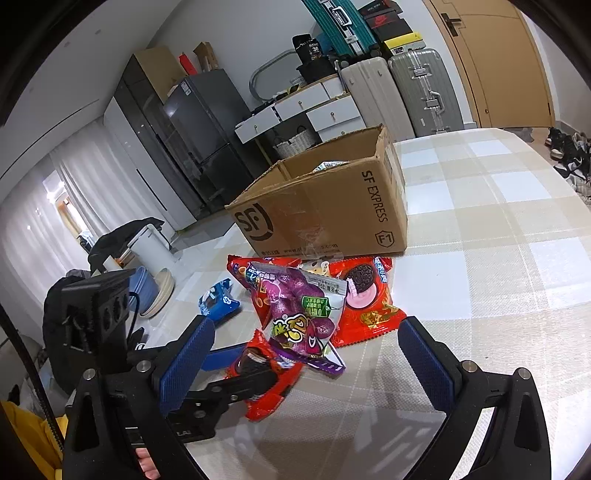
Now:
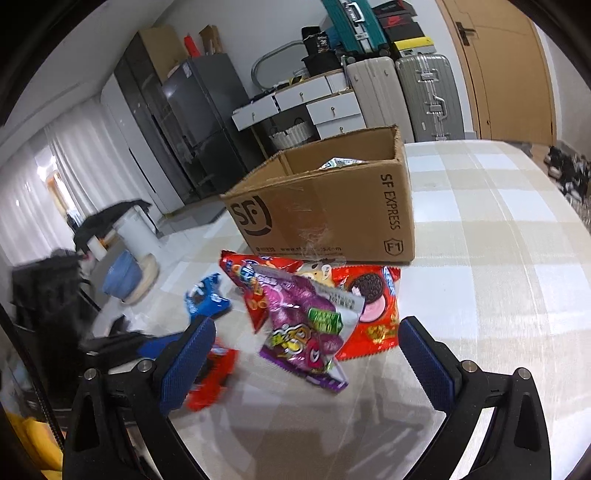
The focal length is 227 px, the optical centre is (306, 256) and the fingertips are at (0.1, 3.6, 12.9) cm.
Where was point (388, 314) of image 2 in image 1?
[380, 300]
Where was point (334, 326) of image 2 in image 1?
[323, 310]
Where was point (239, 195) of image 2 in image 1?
[241, 204]
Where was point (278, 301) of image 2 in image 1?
[277, 293]
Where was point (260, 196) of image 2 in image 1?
[260, 203]
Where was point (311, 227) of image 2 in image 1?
[308, 228]
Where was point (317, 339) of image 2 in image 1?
[312, 325]
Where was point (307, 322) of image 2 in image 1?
[303, 311]
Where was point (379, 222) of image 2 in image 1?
[368, 217]
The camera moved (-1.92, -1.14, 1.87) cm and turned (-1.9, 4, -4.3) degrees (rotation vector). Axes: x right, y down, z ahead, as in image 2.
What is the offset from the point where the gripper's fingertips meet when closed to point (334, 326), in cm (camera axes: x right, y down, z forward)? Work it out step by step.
In image 1: (323, 310)
Lens distortion: small
Without the rotation = (323, 310) rotated by (1.9, -4, 4.3) degrees = (303, 303)
Parallax in x = 303 − 334 = -31 px
Pixels from centre = 303 − 306 = -3 px
Depth = (focal length × move right − pixels from centre × move ahead) ÷ parallax = (227 × (-1.92) − (-3) × 1.87) ÷ (-31) = (-435.84 − (-5.61)) ÷ (-31) = -430.23 ÷ (-31) = 13.9 cm
Right of the camera = (x − centre x) × depth ÷ focal length = (334 − 306) × 13.9 ÷ 227 = 1.7 cm
Down from the camera = (y − centre y) × depth ÷ focal length = (326 − 256) × 13.9 ÷ 227 = 4.3 cm
Offset = (right, down, depth) − fingertips = (1.7, 4.3, 13.9) − (0.1, 3.6, 12.9) = (1.6, 0.7, 1.0) cm
Would closing now pinch that exact spot? maybe
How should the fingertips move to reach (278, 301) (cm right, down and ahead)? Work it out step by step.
In image 1: (277, 293)
Lens distortion: small
Without the rotation = (277, 293) rotated by (1.9, -4, 4.3) degrees = (258, 283)
Parallax in x = 258 − 278 = -20 px
Pixels from centre = 258 − 306 = -48 px
Depth = (focal length × move right − pixels from centre × move ahead) ÷ parallax = (227 × (-1.92) − (-48) × 1.87) ÷ (-20) = (-435.84 − (-89.76)) ÷ (-20) = -346.08 ÷ (-20) = 17.3 cm
Right of the camera = (x − centre x) × depth ÷ focal length = (278 − 306) × 17.3 ÷ 227 = -2.1 cm
Down from the camera = (y − centre y) × depth ÷ focal length = (301 − 256) × 17.3 ÷ 227 = 3.4 cm
Offset = (right, down, depth) − fingertips = (-2.1, 3.4, 17.3) − (0.1, 3.6, 12.9) = (-2.2, -0.2, 4.4) cm
Would closing now pinch that exact spot? no
